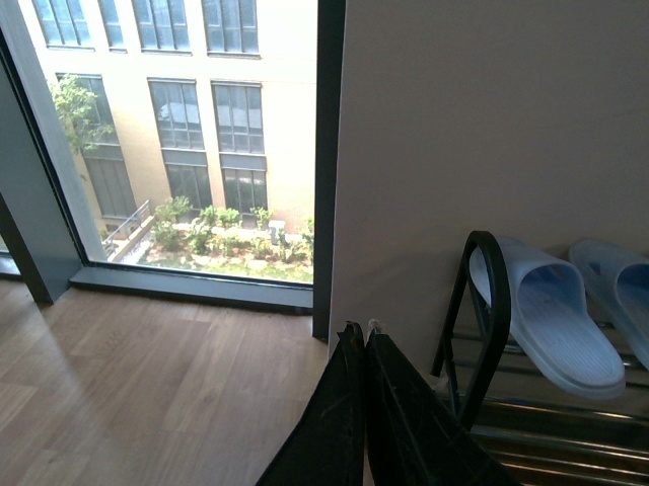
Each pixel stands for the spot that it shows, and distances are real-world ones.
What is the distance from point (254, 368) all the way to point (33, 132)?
81.6 centimetres

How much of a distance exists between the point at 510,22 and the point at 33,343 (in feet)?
4.147

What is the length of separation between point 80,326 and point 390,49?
3.597ft

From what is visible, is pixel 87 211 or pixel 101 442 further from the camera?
pixel 87 211

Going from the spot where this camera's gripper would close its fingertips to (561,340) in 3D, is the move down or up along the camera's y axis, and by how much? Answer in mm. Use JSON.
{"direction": "down", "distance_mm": 75}

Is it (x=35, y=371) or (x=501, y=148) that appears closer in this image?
(x=501, y=148)

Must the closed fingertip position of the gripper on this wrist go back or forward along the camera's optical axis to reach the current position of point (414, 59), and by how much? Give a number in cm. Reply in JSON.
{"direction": "forward", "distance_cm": 36.7}

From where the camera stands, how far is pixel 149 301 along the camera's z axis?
1.207 metres

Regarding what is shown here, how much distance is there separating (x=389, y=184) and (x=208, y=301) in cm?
80.8

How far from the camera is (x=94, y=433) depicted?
2.824 feet

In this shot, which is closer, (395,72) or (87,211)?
(395,72)

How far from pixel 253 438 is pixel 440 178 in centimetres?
65.9

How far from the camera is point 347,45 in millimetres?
470

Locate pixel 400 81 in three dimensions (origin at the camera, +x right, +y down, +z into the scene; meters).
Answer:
(0.091, -0.201, 0.485)

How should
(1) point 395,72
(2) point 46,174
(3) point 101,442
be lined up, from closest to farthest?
1. (1) point 395,72
2. (3) point 101,442
3. (2) point 46,174

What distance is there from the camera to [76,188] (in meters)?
1.157

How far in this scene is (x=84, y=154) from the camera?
3.539 feet

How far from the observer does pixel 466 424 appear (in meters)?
0.510

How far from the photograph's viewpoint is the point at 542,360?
15.72 inches

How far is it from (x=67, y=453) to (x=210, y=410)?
0.954 feet

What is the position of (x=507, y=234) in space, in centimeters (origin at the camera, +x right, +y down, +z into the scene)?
(26.3, -2.0, 57.8)

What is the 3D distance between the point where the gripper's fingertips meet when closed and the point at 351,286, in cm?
56.9

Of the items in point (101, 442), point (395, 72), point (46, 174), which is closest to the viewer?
point (395, 72)

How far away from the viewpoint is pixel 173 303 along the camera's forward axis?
1.200 meters

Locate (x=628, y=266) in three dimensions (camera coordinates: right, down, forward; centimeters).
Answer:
(37.1, 2.3, 48.9)

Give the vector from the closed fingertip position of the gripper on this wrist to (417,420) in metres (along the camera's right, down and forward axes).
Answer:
(0.006, 0.007, -0.036)

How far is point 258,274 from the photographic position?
1.224 meters
